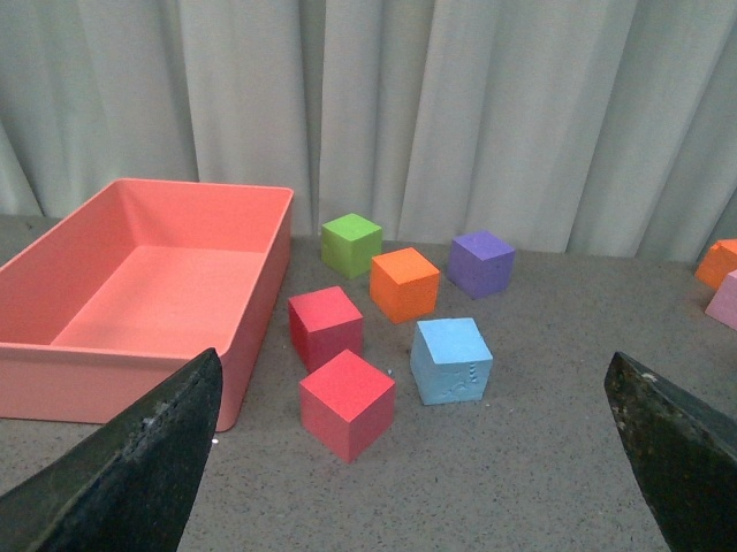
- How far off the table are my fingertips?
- 10.7 in
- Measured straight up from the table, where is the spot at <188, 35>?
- 10.8 in
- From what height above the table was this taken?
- 13.5 in
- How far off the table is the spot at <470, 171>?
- 4.9 in
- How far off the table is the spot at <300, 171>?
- 4.2 in
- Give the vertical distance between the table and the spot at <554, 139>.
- 7.1 in
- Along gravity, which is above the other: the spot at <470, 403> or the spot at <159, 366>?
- the spot at <159, 366>
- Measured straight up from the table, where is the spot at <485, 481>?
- 0.0 in
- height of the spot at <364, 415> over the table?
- 1.9 in
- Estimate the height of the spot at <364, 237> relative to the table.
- 2.2 in
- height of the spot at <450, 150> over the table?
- 6.1 in
